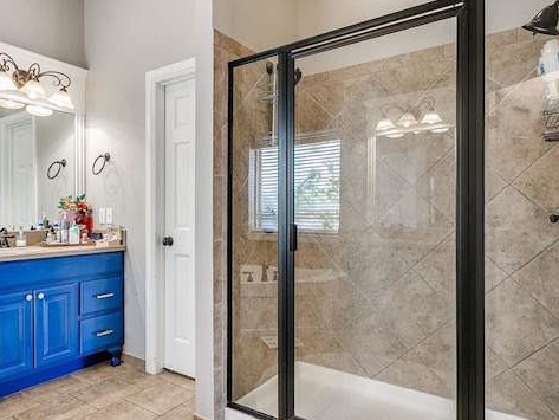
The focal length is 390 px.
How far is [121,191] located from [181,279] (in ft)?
2.86

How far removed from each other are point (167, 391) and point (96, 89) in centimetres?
245

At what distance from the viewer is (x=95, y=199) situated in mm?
3159

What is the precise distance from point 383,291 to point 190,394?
1.39m

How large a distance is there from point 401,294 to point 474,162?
106 cm

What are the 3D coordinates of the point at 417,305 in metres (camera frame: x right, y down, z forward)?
(0.77, 0.54, 2.24)

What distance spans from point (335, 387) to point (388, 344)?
1.34 feet

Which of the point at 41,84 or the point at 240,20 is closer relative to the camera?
the point at 240,20

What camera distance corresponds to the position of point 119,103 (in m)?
3.04

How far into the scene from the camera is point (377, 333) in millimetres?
2388

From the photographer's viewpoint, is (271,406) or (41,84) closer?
(271,406)

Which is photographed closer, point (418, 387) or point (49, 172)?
point (418, 387)

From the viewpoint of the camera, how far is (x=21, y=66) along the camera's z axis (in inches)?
112

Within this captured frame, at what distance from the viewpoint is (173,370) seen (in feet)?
9.19

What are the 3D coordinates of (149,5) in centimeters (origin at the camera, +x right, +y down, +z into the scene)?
(-98, -153, 289)

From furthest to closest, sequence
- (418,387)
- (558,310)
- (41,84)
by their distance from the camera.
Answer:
(41,84), (418,387), (558,310)

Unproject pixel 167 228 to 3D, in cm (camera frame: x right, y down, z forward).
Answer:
(-84, 14, 286)

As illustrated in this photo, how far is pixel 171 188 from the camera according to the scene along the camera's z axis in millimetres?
2843

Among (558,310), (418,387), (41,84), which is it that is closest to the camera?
(558,310)

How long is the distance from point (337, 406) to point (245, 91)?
69.9 inches

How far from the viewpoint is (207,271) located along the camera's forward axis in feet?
6.55

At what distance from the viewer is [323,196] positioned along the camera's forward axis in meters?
2.32

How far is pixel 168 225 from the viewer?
9.38 ft
